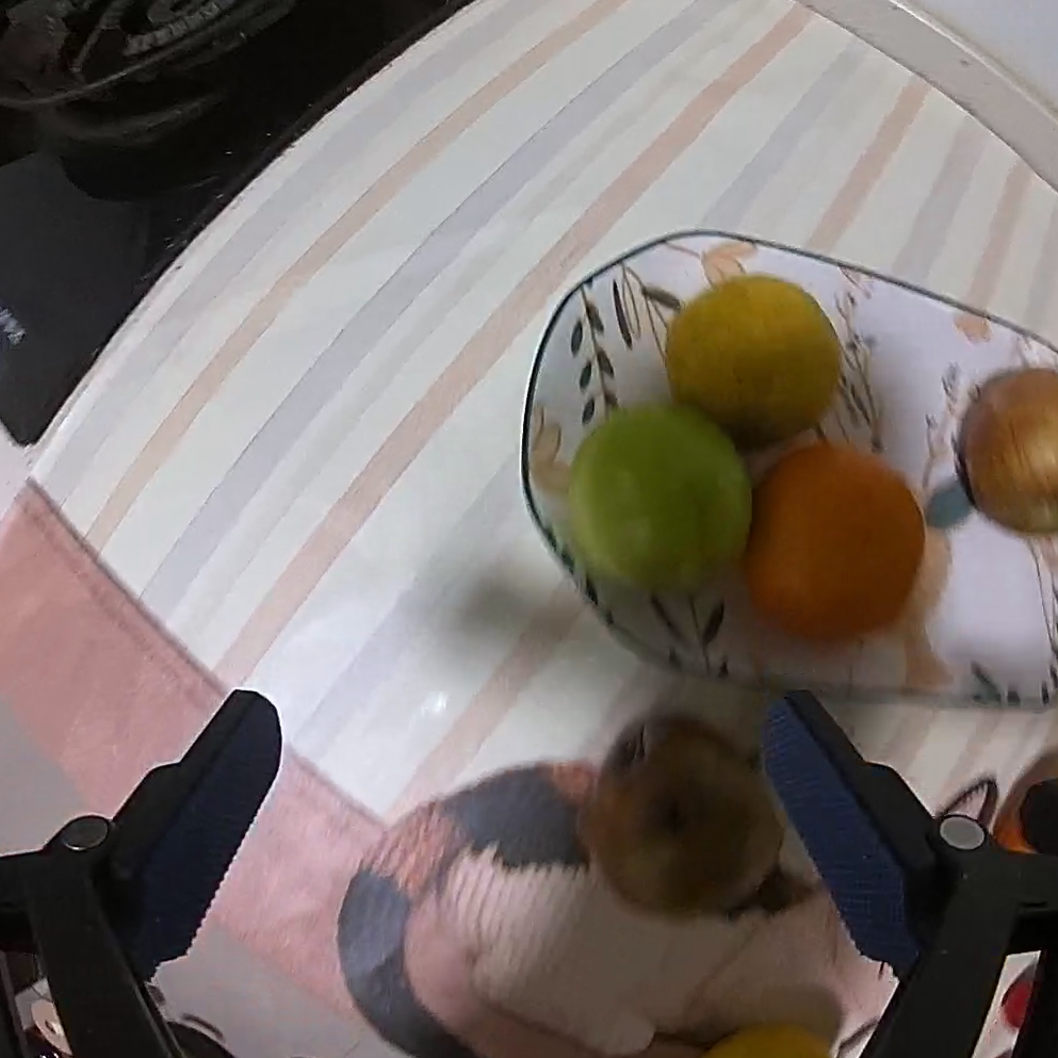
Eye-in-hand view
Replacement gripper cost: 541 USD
### Quick check: width of the green apple located at [658, 498]? Tell me briefly.
Approximately 2.1 inches.

### Depth estimate for the green apple located at [658, 498], please. Answer in a sentence.
It's roughly 6.8 inches from the lens.

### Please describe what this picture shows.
A two-fingered gripper is positioned above a table with a striped and illustrated covering, on which round produce lies both on and beside a decorated plate.

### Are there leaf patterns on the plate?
Yes, the plate is decorated with leaf patterns.

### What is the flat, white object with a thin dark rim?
It is a plate.

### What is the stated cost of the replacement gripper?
541 USD

